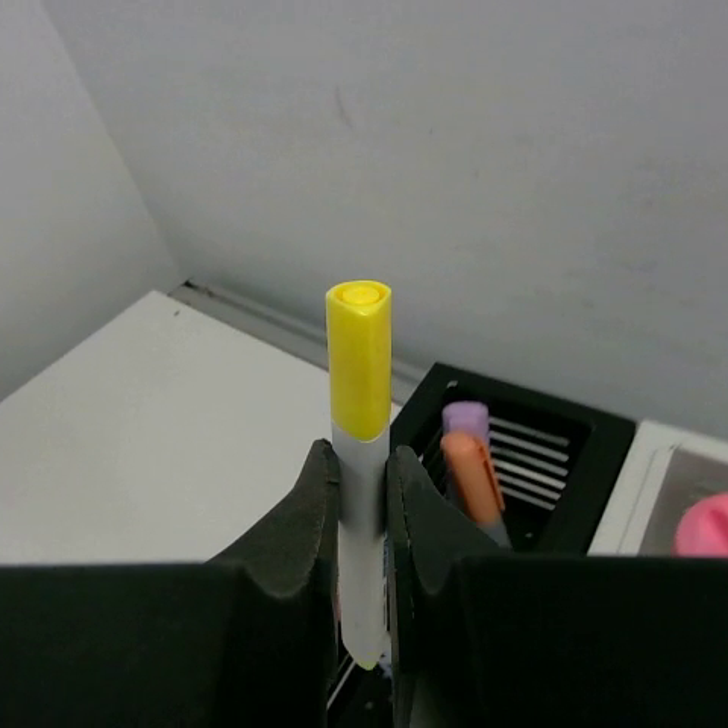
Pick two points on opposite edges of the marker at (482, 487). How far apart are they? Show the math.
True size: about 1.9 cm
Edges: (462, 496), (498, 482)
Size in pixels = sqrt((498 - 462)^2 + (496 - 482)^2) = 39 px
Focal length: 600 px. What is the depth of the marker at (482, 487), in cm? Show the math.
Depth = focal length * true size / size in pixels = 600 * 1.9 / 39 = 29.2 cm
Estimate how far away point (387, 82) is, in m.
0.387
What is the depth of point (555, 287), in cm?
40.5
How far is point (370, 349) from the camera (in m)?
0.115
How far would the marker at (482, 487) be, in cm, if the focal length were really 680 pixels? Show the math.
Depth = focal length * true size / size in pixels = 680 * 1.9 / 39 = 33.1 cm
